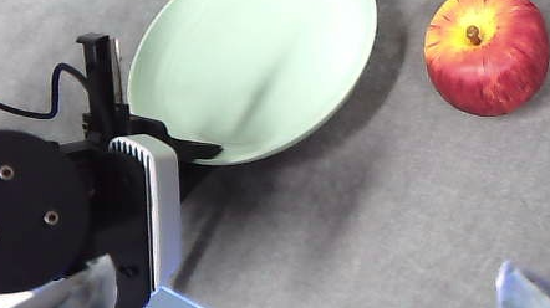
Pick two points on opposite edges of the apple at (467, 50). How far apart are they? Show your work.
True size ≈ 6.8 cm
Opposite edges: (423, 50), (549, 50)
Size in pixels = 549 - 423 = 126 px
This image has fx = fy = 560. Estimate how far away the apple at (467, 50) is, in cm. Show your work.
Distance = focal length × true size / size in pixels = 560 × 6.8 / 126 = 30.2 cm
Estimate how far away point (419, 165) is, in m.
0.364
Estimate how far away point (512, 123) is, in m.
0.351
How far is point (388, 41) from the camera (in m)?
0.406
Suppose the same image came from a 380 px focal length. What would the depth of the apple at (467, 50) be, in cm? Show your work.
Distance = focal length × true size / size in pixels = 380 × 6.8 / 126 = 20.5 cm
